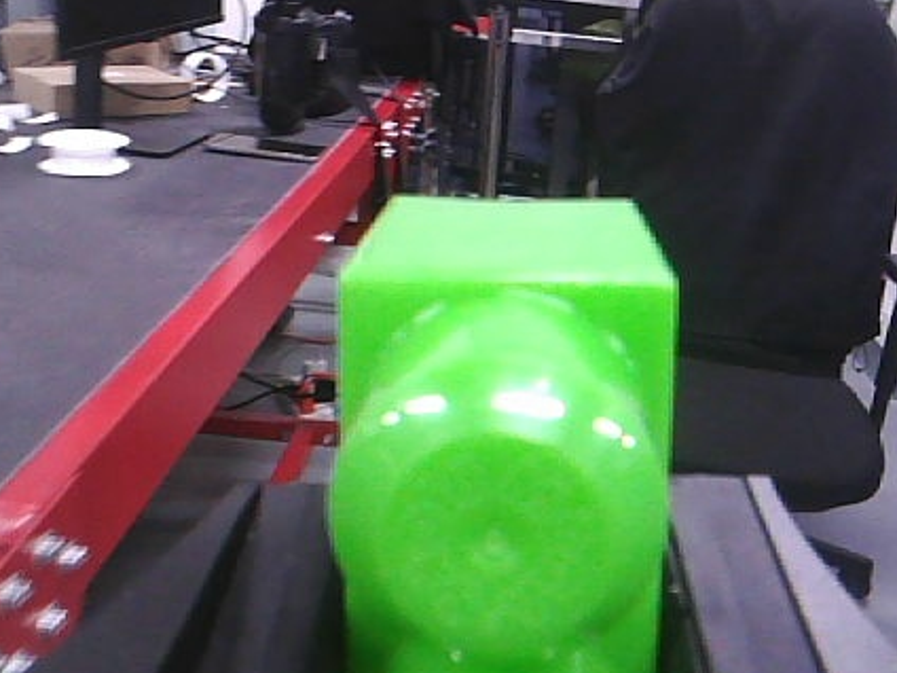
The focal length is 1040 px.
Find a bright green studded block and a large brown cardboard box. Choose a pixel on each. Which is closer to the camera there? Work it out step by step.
Bright green studded block: pixel (510, 329), depth ≈ 9.1 cm
Large brown cardboard box: pixel (45, 87), depth ≈ 163.0 cm
Depths: 9.1 < 163.0
Answer: bright green studded block
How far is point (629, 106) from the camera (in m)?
1.979
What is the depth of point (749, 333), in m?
1.942
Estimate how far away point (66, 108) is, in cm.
162.5
